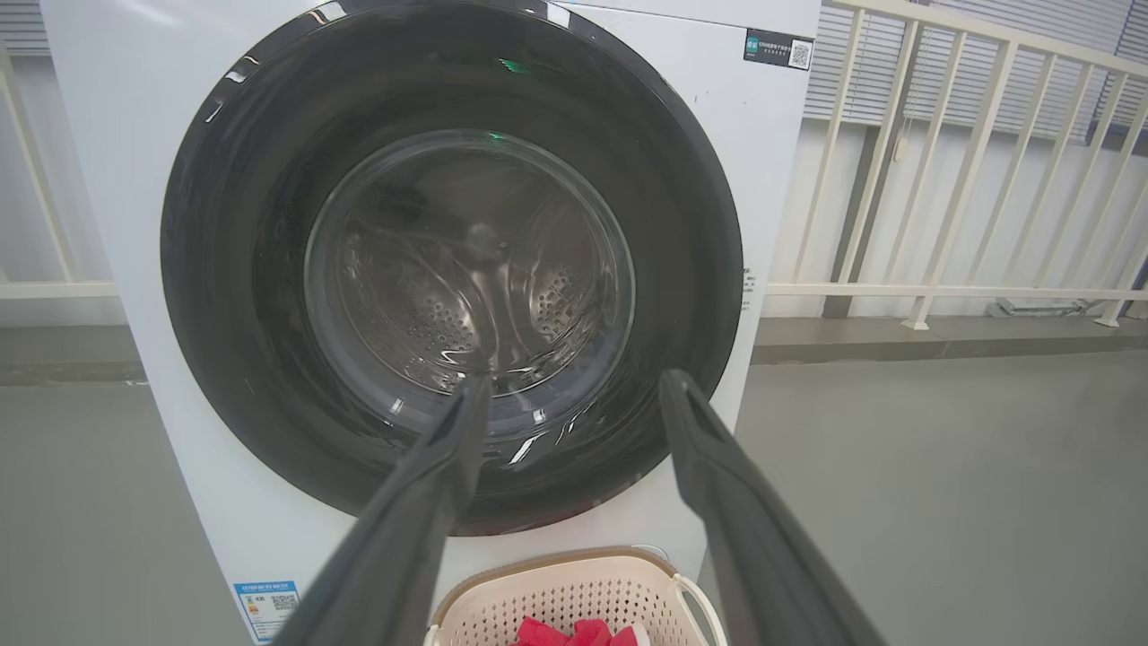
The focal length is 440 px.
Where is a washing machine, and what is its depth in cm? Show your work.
Location: (428, 191)
Edge pixels: (129, 320), (757, 320)
Size in pixels = 757 − 129 = 628 px
Real size ≈ 57.2 cm
Distance = focal length × real size / size in pixels = 440 × 57.2 / 628 = 40.1 cm
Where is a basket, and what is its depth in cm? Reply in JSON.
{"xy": [615, 584], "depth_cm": 53.2}
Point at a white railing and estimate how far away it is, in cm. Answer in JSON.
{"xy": [1058, 276], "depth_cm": 155.9}
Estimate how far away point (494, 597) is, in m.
0.49
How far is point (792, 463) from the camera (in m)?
0.90
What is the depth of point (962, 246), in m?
1.47
